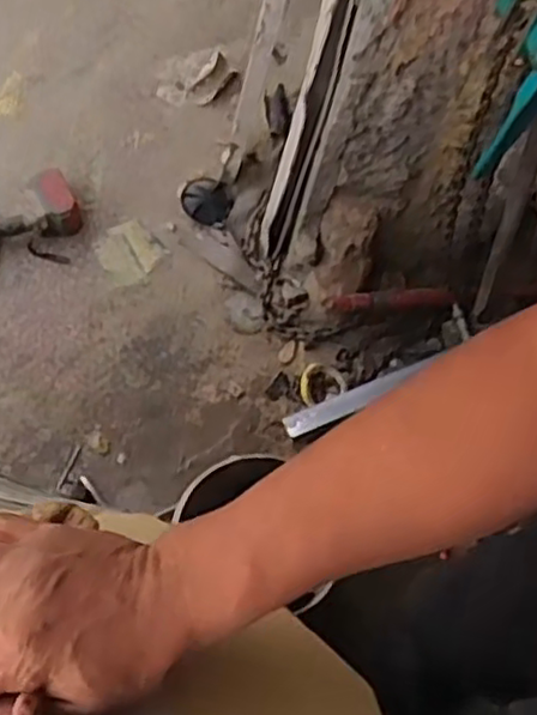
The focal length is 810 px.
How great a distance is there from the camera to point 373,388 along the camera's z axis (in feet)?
5.020

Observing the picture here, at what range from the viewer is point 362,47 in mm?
1169

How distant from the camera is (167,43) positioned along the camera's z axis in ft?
6.422

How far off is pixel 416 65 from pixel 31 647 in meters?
1.028

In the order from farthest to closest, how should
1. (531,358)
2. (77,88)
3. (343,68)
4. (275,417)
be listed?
(77,88), (275,417), (343,68), (531,358)

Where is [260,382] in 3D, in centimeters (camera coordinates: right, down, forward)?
(-1.6, 5.0, 157.7)

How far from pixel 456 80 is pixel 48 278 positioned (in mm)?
840

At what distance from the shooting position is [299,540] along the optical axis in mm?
411

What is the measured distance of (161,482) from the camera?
1.483 m

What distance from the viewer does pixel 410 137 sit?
4.370 ft

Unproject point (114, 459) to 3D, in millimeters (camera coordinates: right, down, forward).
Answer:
(-286, 189, 1476)

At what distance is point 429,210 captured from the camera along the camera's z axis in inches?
58.75

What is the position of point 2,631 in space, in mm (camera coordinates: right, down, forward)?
(-132, 136, 387)

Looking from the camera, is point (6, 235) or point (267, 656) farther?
point (6, 235)

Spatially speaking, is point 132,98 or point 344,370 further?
point 132,98

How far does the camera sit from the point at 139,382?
1534mm

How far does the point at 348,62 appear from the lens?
3.929ft

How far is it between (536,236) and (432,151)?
50.2 cm

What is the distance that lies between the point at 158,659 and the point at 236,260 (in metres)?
1.321

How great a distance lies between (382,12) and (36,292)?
2.751ft

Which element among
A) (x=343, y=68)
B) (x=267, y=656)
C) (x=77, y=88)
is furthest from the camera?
(x=77, y=88)

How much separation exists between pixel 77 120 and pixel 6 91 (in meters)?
0.166

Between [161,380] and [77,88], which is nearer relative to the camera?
[161,380]
